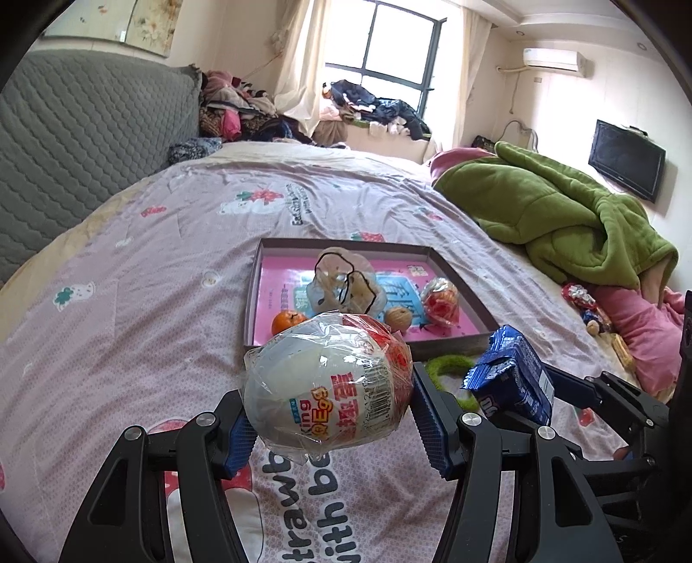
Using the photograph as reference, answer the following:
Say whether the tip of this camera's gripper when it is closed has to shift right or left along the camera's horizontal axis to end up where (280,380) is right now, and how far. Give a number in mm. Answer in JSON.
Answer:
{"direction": "left", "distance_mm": 18}

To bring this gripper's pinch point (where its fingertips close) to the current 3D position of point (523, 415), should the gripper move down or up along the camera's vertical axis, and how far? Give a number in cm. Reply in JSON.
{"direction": "down", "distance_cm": 2.2}

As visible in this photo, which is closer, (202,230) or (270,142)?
(202,230)

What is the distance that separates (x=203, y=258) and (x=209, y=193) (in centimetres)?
31.3

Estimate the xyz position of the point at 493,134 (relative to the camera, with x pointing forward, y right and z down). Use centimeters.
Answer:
(245.9, 187.0, -201.7)

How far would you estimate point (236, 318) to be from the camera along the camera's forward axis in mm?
288

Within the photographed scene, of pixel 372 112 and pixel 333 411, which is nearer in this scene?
pixel 333 411

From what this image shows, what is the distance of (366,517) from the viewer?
0.146 m

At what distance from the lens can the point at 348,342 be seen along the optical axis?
87 millimetres

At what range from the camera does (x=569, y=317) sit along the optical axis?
1.270 feet

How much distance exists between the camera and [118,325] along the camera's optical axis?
9.02 inches

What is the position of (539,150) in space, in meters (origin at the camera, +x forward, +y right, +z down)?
(1.955, 2.113, -1.568)

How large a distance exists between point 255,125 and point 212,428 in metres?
1.998

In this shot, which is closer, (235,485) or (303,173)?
(235,485)

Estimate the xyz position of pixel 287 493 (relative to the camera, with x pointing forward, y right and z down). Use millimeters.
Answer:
(152, -39, 142)

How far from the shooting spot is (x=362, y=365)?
0.081 m

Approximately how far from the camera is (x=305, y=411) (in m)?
0.072

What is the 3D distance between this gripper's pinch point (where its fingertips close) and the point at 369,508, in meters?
0.125

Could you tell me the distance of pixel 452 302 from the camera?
0.999 feet

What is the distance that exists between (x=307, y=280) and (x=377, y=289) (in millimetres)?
112

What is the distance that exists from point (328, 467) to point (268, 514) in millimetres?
61

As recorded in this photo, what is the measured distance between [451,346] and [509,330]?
0.446 ft

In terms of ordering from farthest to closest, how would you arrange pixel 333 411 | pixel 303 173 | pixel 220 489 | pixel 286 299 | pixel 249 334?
pixel 303 173
pixel 286 299
pixel 249 334
pixel 333 411
pixel 220 489

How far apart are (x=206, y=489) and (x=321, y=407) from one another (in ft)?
0.134

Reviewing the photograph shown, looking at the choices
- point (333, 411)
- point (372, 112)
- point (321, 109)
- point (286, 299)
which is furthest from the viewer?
point (372, 112)

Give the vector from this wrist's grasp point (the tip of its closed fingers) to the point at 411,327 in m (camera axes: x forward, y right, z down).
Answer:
(0.188, 0.085, 0.002)

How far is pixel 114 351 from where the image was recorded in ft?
0.675
